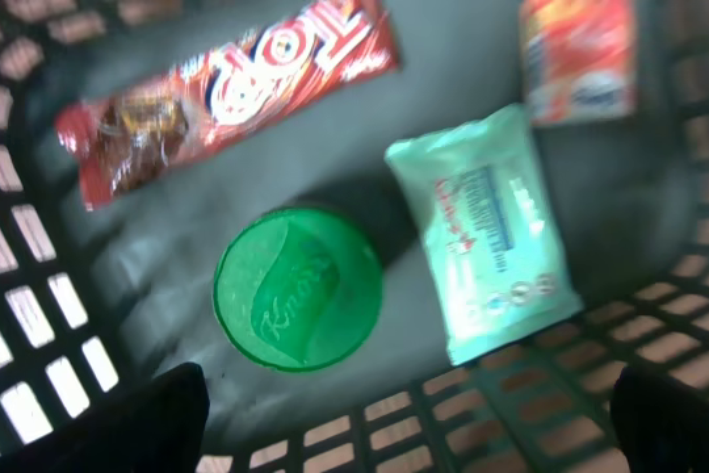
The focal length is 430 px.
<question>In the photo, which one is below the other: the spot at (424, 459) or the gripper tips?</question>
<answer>The spot at (424, 459)</answer>
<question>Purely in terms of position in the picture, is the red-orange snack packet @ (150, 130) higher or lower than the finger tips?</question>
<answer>Higher</answer>
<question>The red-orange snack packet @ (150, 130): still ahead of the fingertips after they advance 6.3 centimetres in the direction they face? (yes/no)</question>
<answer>Yes</answer>
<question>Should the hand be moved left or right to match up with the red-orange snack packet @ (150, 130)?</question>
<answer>left</answer>
